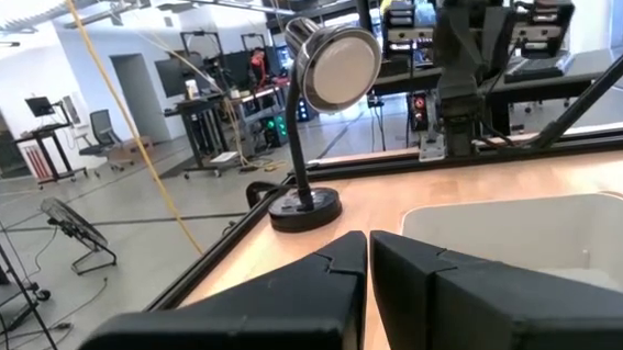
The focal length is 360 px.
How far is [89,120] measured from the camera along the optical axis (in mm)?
5337

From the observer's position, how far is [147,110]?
5.43m

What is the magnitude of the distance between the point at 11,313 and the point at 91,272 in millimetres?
461

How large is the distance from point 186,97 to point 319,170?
384.1 cm

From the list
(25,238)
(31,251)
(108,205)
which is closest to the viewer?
(31,251)

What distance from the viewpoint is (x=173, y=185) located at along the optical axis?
4366 mm

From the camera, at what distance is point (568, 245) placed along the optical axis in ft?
1.11

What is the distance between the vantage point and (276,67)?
483.1 centimetres

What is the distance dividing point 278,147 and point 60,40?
3393 millimetres

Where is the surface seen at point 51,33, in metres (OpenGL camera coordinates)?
(-3.537, 1.928, -5.024)

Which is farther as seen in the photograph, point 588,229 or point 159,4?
point 159,4

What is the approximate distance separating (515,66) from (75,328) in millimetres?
2446

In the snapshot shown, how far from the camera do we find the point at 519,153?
0.65 meters

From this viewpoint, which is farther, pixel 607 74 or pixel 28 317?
pixel 28 317

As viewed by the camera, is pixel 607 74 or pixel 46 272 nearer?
pixel 607 74

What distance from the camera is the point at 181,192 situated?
4036mm

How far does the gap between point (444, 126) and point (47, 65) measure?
19.612ft

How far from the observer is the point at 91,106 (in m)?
5.37

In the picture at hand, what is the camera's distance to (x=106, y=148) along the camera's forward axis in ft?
17.37

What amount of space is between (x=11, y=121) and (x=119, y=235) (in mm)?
3088

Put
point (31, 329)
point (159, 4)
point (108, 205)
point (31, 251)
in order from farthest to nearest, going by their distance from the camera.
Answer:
point (159, 4)
point (108, 205)
point (31, 251)
point (31, 329)

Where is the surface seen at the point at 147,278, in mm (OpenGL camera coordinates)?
(-1059, -671, -2342)

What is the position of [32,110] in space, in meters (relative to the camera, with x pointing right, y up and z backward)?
(-3.747, 0.871, -4.959)
